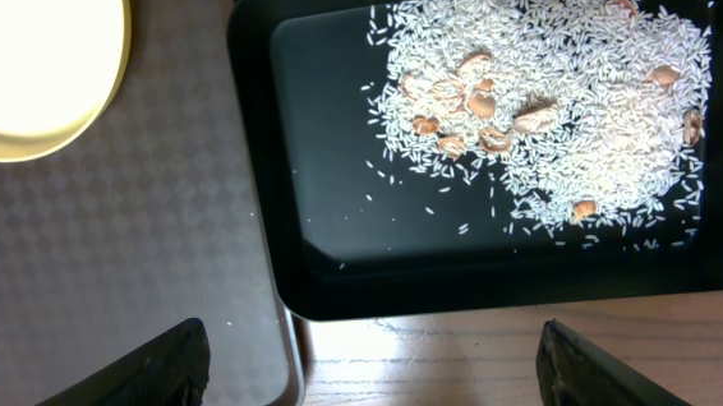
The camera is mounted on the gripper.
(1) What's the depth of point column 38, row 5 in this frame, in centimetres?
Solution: Maybe 25.4 centimetres.
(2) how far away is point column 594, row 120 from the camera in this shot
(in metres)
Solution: It's about 0.239 metres away.
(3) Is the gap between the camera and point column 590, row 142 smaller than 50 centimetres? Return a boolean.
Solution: True
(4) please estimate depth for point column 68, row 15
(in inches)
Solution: Estimated at 10.0 inches.
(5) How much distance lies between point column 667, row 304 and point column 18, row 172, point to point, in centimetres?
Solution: About 44.7 centimetres apart.
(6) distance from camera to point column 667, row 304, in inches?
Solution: Point column 667, row 304 sits about 10.5 inches away.
